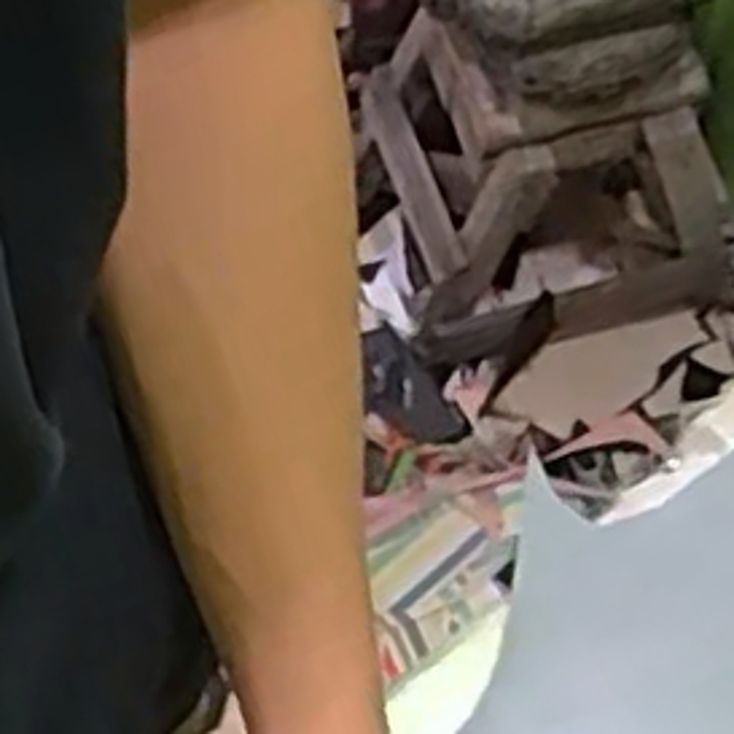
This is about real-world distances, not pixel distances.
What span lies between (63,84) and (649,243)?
4.136ft

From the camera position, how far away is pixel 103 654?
463mm

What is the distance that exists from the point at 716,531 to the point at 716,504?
11 mm

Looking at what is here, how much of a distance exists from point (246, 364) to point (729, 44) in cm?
118.9

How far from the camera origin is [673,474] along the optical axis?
2.192ft

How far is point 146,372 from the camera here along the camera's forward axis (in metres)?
0.445

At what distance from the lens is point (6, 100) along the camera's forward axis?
0.302 metres

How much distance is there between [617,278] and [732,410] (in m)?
0.850

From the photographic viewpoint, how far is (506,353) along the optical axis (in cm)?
150.3

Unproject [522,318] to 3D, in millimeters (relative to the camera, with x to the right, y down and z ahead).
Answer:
(140, -43, 1506)

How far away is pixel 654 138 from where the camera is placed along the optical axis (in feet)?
4.279

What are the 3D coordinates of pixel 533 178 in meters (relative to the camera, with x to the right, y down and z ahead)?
(0.128, -0.145, 1.289)

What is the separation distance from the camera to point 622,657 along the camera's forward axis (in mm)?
633

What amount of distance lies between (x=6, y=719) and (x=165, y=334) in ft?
0.366

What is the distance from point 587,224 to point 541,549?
1.002 m

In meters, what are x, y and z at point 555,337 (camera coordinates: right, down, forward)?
(0.168, -0.026, 1.504)

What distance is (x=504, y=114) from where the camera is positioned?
126.7 centimetres

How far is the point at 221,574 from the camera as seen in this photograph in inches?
18.28
